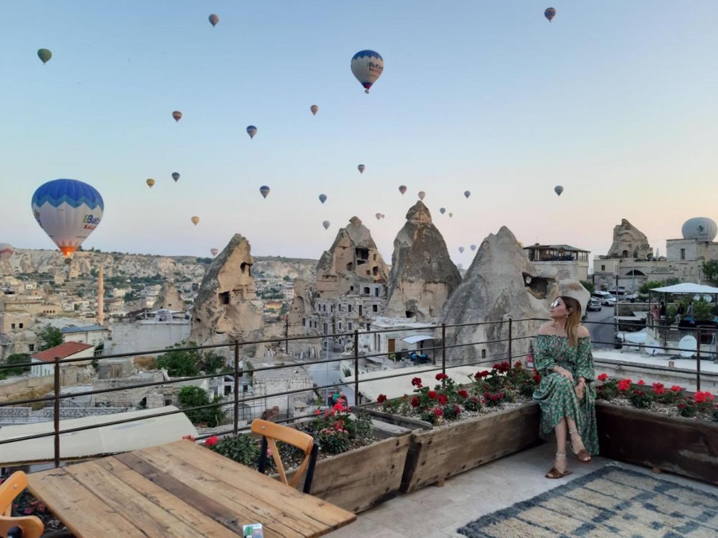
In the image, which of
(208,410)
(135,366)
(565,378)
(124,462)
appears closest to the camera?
(124,462)

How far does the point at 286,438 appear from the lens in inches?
113

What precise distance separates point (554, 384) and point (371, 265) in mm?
55597

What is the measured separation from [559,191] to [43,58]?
130 feet

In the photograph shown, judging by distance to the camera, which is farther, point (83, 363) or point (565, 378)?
point (83, 363)

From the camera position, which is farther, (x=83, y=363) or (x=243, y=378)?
(x=83, y=363)

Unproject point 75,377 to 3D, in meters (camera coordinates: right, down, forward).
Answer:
(-18.21, 7.00, 35.46)

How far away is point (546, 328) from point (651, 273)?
207 ft

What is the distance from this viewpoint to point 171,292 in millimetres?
68363

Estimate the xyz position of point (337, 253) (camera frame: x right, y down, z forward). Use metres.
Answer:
(-2.32, -1.71, 59.41)

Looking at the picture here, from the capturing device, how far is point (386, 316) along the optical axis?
4244cm

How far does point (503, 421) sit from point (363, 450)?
1.71m

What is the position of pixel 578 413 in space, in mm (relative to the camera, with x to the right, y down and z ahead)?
(1922, 1266, 4841)

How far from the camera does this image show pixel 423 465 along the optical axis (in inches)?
169

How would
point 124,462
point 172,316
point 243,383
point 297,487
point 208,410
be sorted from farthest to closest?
point 172,316
point 243,383
point 208,410
point 297,487
point 124,462

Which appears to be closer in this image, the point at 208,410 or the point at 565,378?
the point at 565,378

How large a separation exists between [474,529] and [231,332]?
48.9 metres

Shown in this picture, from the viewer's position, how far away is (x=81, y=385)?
2716 centimetres

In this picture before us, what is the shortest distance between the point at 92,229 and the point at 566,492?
90.4ft

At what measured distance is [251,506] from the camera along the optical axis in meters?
2.17

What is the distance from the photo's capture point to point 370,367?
1134 inches

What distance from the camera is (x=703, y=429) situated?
14.7 feet

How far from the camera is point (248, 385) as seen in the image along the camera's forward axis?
28.3m
